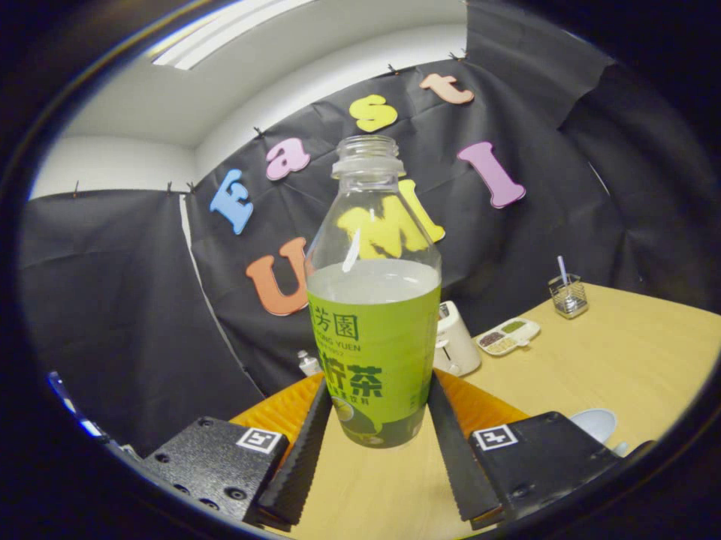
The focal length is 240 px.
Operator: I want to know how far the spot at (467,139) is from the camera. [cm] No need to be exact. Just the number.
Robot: 72
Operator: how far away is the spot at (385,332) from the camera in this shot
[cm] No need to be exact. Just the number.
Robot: 9
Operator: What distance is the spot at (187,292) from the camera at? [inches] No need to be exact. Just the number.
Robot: 35
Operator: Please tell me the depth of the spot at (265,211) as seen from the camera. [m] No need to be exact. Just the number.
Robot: 0.95
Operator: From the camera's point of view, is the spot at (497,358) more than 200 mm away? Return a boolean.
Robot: True
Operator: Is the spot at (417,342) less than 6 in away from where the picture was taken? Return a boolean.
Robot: True
